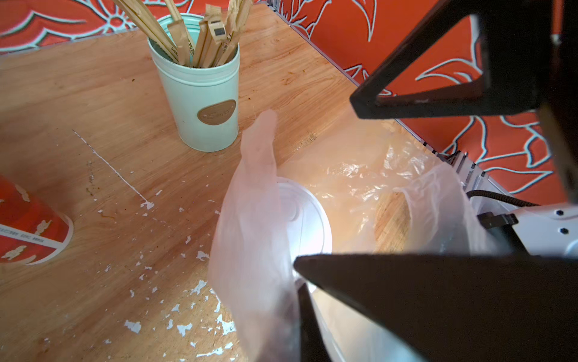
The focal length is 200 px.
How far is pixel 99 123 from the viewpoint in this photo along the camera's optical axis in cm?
33.4

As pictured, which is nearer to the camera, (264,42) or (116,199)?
(116,199)

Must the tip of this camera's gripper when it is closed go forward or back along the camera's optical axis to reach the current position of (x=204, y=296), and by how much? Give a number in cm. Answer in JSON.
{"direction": "forward", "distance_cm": 17.1}

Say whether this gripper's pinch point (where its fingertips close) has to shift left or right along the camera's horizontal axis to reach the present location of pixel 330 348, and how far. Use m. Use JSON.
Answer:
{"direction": "right", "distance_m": 0.045}

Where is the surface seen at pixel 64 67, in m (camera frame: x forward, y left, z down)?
(0.364, 0.410, -0.181)

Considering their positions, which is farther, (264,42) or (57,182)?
(264,42)

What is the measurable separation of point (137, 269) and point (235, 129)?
0.234m

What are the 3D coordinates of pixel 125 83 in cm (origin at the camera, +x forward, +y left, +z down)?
(38.1, 31.6, -16.2)

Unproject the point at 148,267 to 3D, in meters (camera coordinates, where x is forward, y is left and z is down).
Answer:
(0.265, 0.189, 0.113)

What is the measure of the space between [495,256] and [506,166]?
643 mm

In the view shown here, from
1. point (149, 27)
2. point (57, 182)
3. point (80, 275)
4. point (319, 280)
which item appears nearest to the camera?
point (319, 280)

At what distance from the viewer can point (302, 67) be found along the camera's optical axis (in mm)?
542

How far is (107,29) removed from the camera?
1.384 feet

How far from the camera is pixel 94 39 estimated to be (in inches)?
16.08

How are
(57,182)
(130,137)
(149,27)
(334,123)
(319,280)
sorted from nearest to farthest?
(319,280) → (149,27) → (57,182) → (130,137) → (334,123)

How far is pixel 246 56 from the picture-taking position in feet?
1.647

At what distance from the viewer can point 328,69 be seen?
56.8cm

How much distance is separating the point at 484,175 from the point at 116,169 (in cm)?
78.9

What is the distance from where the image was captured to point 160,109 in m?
0.374

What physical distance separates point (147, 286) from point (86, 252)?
0.088m

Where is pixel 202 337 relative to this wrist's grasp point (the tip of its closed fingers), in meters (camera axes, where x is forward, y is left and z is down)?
(0.153, 0.110, 0.136)

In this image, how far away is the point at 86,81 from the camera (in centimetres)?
36.2

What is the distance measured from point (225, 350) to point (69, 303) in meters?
0.185

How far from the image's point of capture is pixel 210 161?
35.4 centimetres

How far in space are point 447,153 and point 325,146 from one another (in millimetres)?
375

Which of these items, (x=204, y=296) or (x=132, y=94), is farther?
(x=132, y=94)

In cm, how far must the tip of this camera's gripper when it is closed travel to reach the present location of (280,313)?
2.3
